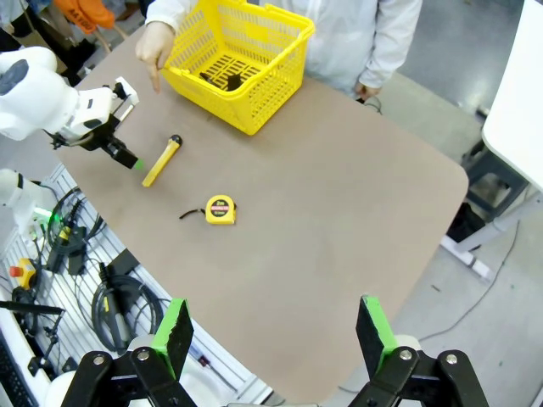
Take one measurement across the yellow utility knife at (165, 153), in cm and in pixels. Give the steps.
Real size: about 14.4 cm
Endpoints: (142, 185), (179, 136)
Apparent size = sqrt((179 - 142)^2 + (185 - 136)^2) = 61 px
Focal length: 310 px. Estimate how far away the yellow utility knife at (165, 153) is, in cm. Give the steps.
Depth = focal length * real size / apparent size = 310 * 14.4 / 61 = 73.2 cm
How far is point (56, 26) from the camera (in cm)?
194.0
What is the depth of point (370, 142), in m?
0.636
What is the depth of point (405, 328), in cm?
130.7
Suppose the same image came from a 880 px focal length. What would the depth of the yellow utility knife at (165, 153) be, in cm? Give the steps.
Depth = focal length * real size / apparent size = 880 * 14.4 / 61 = 207.7 cm
